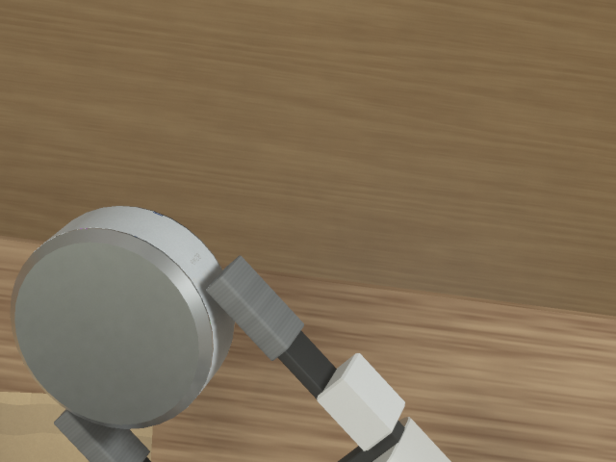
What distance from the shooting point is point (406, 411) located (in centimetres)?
71.0

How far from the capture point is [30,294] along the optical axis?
595 millimetres

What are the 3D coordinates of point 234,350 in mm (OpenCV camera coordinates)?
(-34, 56, 711)

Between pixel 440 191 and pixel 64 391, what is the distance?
3.588ft

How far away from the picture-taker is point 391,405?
589 millimetres

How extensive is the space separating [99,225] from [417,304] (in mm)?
190

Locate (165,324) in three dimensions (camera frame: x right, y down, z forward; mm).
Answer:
(-54, 36, 583)

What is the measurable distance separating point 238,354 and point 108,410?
117 mm

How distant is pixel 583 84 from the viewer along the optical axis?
1693 millimetres

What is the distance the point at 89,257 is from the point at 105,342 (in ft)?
0.115

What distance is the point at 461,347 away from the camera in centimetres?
71.6

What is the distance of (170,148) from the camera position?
5.448ft

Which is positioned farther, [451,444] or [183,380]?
[451,444]

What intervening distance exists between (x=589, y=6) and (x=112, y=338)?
3.992 feet

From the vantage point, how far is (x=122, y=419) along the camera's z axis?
603 mm

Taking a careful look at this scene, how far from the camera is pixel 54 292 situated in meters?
0.592

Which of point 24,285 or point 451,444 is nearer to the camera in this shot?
point 24,285

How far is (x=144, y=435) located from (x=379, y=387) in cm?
15.5

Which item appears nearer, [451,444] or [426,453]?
[426,453]

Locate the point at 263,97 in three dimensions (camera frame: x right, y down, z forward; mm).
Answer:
(-49, -146, 1674)

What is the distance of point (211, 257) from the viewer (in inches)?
23.58
